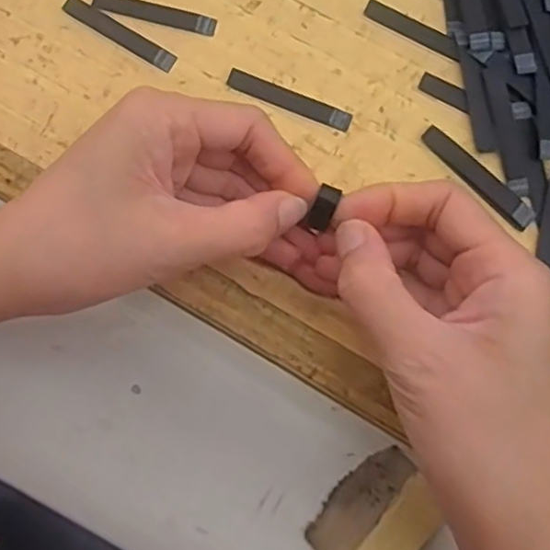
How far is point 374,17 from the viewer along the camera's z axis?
0.996ft

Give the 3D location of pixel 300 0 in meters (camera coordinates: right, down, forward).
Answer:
(0.013, -0.134, 0.299)

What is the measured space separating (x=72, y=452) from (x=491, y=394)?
0.178 metres

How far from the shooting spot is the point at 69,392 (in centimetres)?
30.6

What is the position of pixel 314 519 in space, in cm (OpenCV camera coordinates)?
(1.5, 9.8, 31.5)

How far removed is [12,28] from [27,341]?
146 millimetres

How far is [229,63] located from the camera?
0.297 m

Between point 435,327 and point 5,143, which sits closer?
point 435,327

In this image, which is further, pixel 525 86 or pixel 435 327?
pixel 525 86

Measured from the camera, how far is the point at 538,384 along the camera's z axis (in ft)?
0.776

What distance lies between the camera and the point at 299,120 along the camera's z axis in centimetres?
30.1

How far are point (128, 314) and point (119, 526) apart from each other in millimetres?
86

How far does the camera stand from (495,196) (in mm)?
309

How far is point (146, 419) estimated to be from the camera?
1.014 ft

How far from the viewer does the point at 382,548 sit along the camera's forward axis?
1.026 feet

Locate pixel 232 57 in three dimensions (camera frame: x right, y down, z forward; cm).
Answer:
(-2.0, -10.4, 29.7)

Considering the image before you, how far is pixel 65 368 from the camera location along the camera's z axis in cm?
30.5

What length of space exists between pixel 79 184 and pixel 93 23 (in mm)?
112

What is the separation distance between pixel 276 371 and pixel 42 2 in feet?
0.673

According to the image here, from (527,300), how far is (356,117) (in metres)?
0.114

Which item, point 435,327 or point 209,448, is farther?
point 209,448
